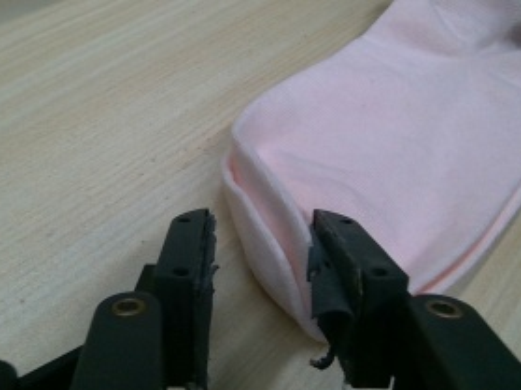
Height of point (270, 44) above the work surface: 0.0 centimetres.
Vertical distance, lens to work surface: 10.7 centimetres.
